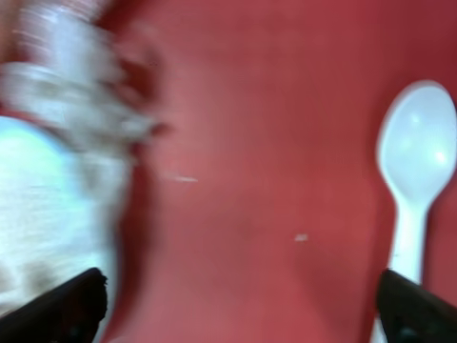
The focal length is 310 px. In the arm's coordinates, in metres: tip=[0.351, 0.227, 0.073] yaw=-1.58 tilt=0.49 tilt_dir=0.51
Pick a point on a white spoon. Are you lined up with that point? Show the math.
White spoon: at (418, 143)
Spot straight below the gripper: (276, 233)
Offset right in the image ~ 0.066 m
Offset up in the image ~ 0.048 m
Image right, in the arm's axes = (cos(yaw), sin(yaw)) = (cos(-1.58), sin(-1.58)) = (-0.009, -1.000)
Image up, in the arm's axes = (-sin(yaw), cos(yaw)) = (1.000, -0.009)
Move = offset right * image right + offset up * image up = 0.066 * (-0.009, -1.000) + 0.048 * (1.000, -0.009) = (0.047, -0.066) m
Target = tip + move = (0.351, 0.227) + (0.047, -0.066) = (0.398, 0.161) m
Distance to move = sqrt(0.047**2 + (-0.066)**2) = 0.081 m
Lined up (within 0.02 m)? 0.081 >= 0.02, so no
